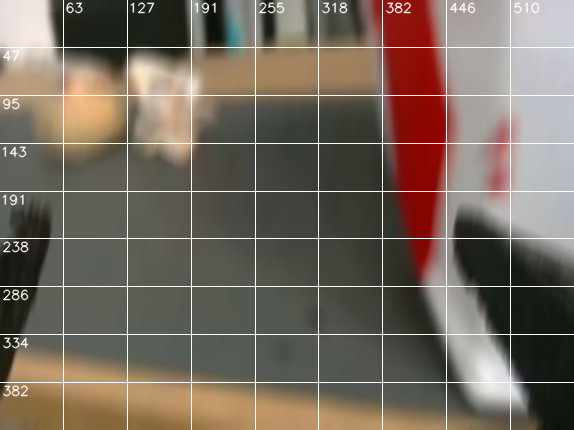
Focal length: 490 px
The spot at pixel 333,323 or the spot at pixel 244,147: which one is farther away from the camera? spot at pixel 244,147
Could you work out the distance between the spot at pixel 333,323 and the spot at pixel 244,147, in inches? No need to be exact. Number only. 9
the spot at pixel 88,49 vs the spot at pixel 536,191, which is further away spot at pixel 88,49
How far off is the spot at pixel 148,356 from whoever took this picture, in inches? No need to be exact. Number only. 10
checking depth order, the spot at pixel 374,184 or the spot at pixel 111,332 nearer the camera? spot at pixel 111,332
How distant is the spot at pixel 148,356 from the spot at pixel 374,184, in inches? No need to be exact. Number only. 9
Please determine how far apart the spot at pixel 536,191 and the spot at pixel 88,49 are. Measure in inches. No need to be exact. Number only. 29
